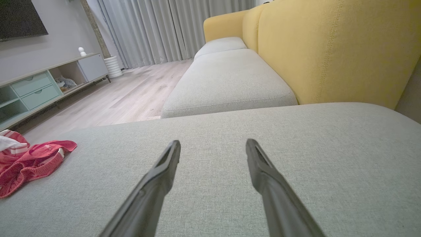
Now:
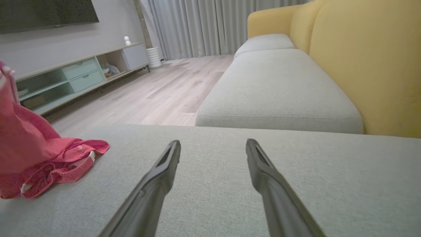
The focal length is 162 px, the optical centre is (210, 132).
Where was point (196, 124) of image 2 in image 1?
[161, 118]
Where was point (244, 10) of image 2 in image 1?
[199, 17]
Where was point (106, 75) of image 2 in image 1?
[62, 89]
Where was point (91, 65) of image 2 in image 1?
[44, 79]
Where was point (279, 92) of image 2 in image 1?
[230, 83]
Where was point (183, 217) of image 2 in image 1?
hidden
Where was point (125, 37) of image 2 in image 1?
[79, 48]
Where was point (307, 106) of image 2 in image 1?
[252, 91]
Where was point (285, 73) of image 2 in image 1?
[236, 68]
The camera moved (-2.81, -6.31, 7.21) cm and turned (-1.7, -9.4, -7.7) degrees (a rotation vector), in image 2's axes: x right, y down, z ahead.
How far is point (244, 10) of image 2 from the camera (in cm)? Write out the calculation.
Same point in image 1: (199, 17)
Lens distortion: small
Without the rotation = (199, 17) rotated by (1.7, 9.4, 7.7) degrees = (242, 10)
Parallax in x = 242 - 244 = -2 px, too small to triangulate
Depth ≈ 296.7 cm
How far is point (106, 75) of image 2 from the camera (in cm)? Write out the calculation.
Same point in image 1: (62, 89)
Lens distortion: too large to triangulate
Depth ≈ 229.1 cm
